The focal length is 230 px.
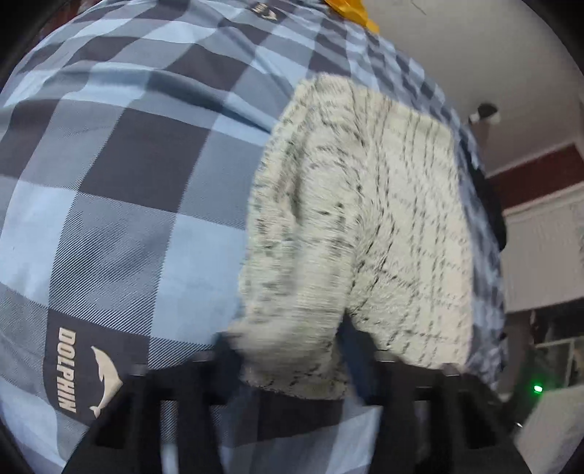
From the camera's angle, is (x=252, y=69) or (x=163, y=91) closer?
(x=163, y=91)

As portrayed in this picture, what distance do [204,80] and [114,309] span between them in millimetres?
199

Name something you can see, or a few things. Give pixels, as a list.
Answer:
- garment (365, 233)

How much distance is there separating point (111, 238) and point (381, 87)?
0.50 m

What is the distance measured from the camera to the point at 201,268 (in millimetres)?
123

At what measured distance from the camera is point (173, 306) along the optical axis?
110mm

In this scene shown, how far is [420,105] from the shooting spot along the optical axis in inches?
18.73

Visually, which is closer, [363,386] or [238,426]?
[363,386]

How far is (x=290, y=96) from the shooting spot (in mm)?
198

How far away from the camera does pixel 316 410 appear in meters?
0.14

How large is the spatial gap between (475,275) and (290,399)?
0.50 metres

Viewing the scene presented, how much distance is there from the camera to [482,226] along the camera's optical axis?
0.53m

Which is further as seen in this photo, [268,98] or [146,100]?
[268,98]

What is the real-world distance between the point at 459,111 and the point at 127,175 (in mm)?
2511

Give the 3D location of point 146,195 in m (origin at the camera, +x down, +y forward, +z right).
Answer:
(-0.035, 0.112, -0.091)

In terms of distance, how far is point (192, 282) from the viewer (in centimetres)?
11.8

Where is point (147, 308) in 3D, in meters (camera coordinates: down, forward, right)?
(0.031, 0.102, -0.082)

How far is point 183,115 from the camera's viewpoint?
0.439ft
